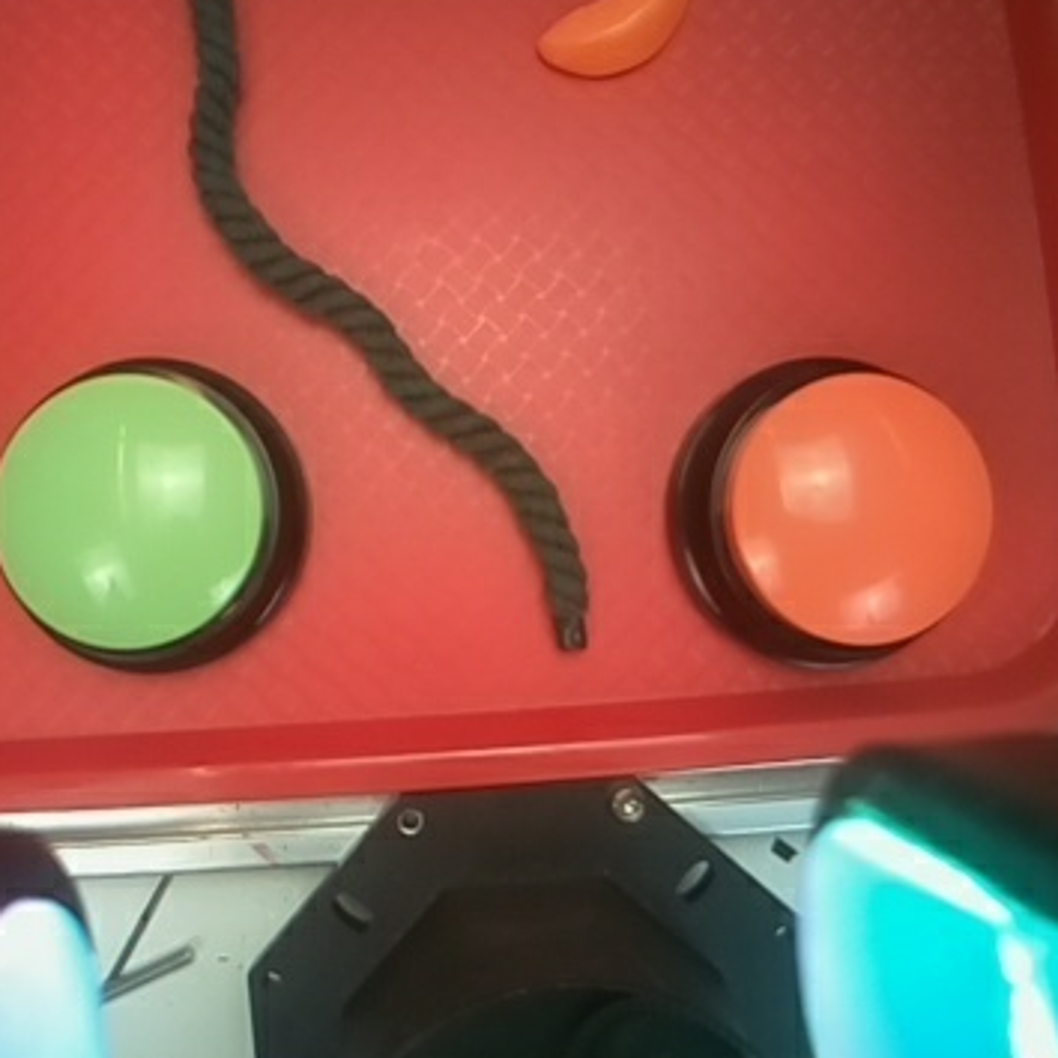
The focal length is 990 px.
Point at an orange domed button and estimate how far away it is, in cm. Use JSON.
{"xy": [856, 497], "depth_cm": 24.7}
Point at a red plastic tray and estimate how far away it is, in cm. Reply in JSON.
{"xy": [856, 168], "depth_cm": 29.2}
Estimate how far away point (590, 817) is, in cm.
27.5
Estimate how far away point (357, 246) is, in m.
0.288
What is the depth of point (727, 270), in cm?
29.0
